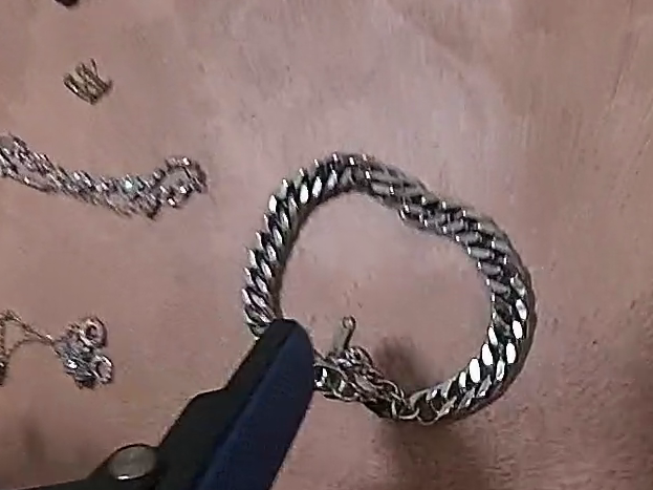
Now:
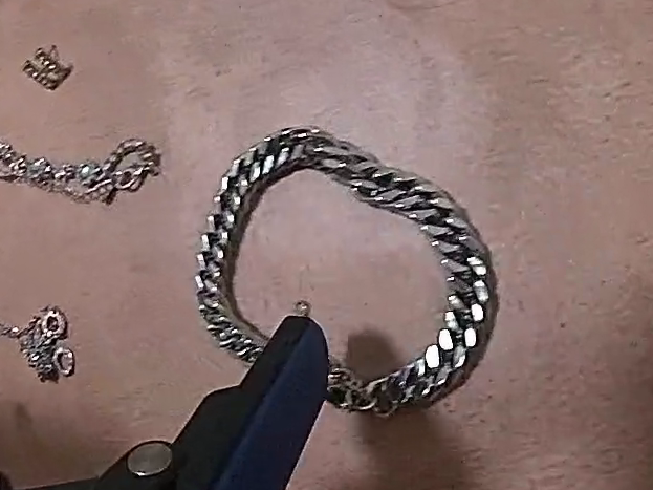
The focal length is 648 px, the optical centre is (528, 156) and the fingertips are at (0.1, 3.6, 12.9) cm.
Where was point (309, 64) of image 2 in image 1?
[356, 92]
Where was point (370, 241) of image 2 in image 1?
[416, 262]
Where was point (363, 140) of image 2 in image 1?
[409, 166]
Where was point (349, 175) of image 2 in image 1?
[397, 200]
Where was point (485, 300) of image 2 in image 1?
[524, 319]
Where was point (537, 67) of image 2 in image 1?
[574, 103]
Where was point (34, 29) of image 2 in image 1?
[70, 43]
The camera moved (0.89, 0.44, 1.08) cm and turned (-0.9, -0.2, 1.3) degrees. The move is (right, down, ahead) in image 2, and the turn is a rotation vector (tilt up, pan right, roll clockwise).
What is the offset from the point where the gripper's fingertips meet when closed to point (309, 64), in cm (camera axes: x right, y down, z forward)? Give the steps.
Match in image 1: (356, 92)
Lens distortion: too large to triangulate
Depth by eye ~ 14.5 cm
Right of the camera ~ -5.1 cm
Down from the camera ~ -2.2 cm
From the fingertips = (right, down, depth) - fingertips = (-5.1, -2.2, 14.5) - (0.1, 3.6, 12.9) = (-5.2, -5.8, 1.6) cm
Between the fingers? no
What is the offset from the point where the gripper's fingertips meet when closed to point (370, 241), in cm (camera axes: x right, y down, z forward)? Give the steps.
Match in image 1: (416, 262)
Lens distortion: small
With the camera's turn undone = (416, 262) rotated by (0.9, 0.2, -1.3) degrees = (421, 254)
Disparity in x = 421 - 370 = 51 px
Pixels from centre = 421 - 528 = -107 px
Depth = (focal length * move right - pixels from centre * move ahead) / disparity = (648 * 0.89 - (-107) * 1.08) / 51 = (576.72 - (-115.56)) / 51 = 692.28 / 51 = 13.6 cm
Right of the camera = (x - centre x) * depth / focal length = (370 - 528) * 13.6 / 648 = -3.3 cm
Down from the camera = (y - centre y) * depth / focal length = (241 - 156) * 13.6 / 648 = 1.8 cm
From the fingertips = (right, down, depth) - fingertips = (-3.3, 1.8, 13.6) - (0.1, 3.6, 12.9) = (-3.4, -1.8, 0.7) cm
Between the fingers? maybe
